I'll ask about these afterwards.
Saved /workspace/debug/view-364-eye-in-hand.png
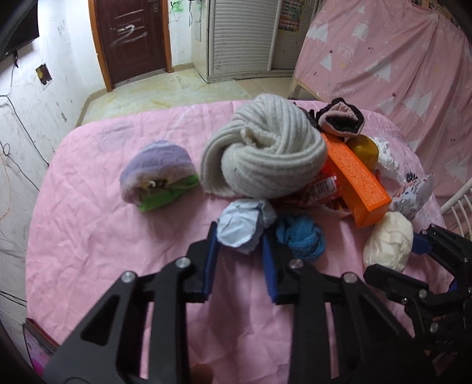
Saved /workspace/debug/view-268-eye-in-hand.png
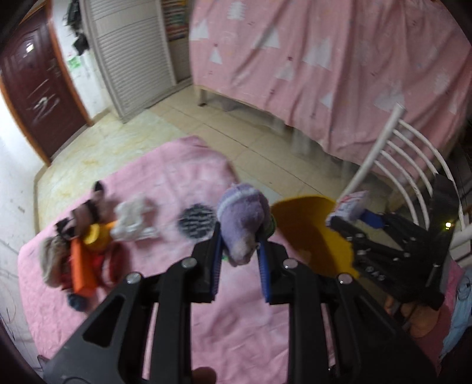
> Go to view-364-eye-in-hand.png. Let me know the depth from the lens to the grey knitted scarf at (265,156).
Roughly 9.0 cm
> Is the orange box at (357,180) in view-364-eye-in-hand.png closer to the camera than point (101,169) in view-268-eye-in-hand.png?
Yes
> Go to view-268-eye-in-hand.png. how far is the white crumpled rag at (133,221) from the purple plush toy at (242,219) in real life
Roughly 17.3 cm
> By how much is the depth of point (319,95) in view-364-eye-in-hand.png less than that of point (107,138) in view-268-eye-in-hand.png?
21.2 cm
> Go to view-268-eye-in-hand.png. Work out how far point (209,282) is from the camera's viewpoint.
Roughly 6.9 cm
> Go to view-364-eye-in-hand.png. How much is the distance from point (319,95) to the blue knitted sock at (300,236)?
Roughly 156.4 cm
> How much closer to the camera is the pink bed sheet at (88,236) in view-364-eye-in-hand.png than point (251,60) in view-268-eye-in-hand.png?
92.5 cm
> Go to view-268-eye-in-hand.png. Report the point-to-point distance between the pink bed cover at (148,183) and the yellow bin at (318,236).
Roughly 43.9 cm
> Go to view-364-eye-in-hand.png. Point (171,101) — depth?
Roughly 148.0 cm
